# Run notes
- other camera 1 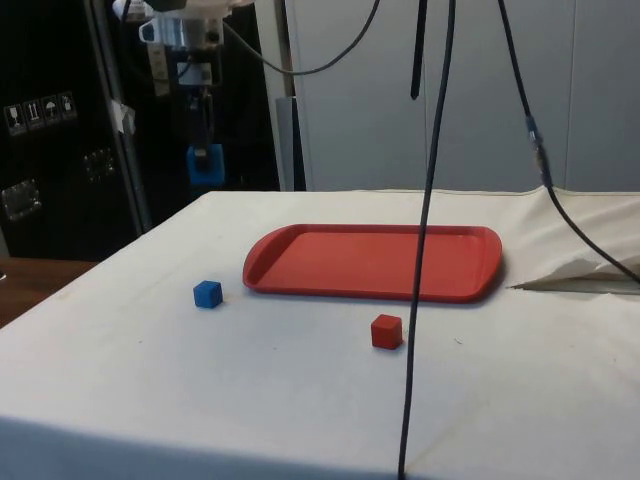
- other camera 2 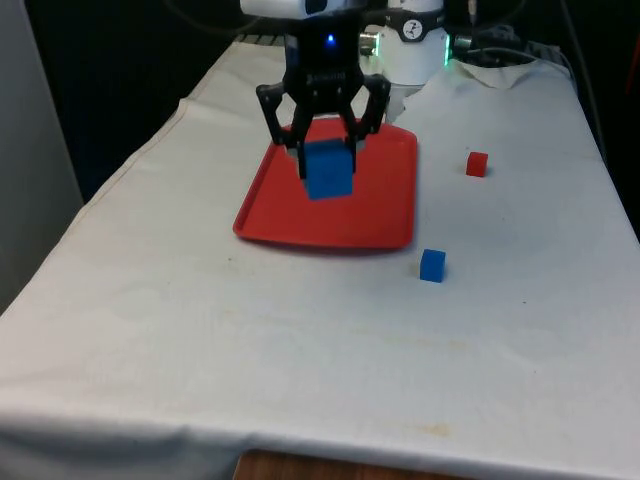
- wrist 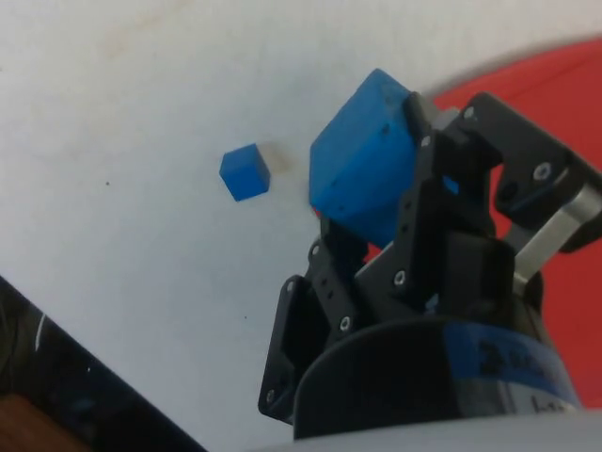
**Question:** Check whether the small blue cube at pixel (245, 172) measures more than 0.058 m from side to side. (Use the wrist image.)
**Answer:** No.

